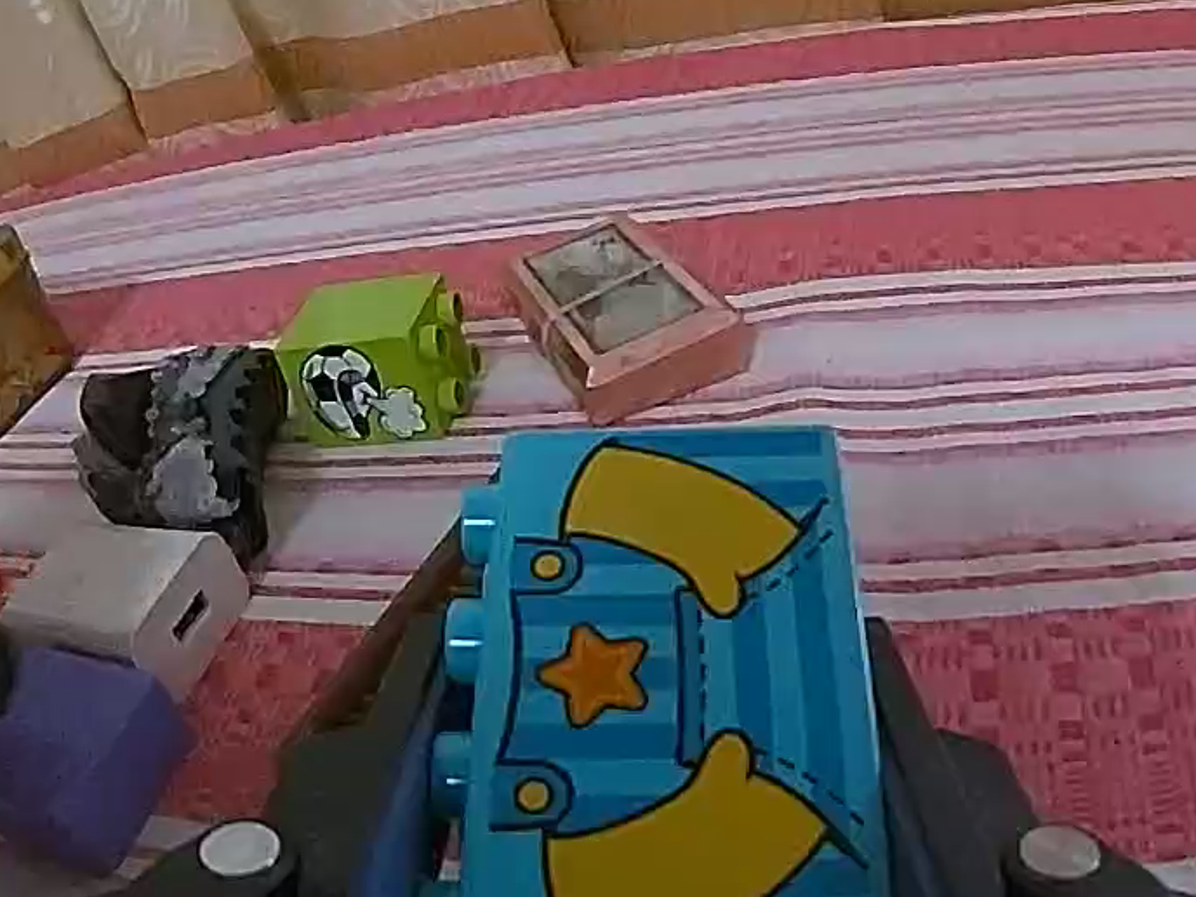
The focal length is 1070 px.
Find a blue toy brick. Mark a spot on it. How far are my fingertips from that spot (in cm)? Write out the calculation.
Where the fingertips would meet: at (650, 664), depth ≈ 12.9 cm
Blue toy brick: at (671, 753), depth ≈ 9.2 cm
Ahead = object depth − fingertip depth = 9.2 − 12.9 = -3.7 cm
Right of the fingertips ≈ 0.2 cm
Down from the fingertips ≈ -0.2 cm
Distance = √(ahead² + right² + down²) = √((-3.7)² + 0.2² + (-0.2)²) = 3.7 cm
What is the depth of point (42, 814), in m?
0.155
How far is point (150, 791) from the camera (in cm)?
17.5
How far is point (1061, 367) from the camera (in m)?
0.235
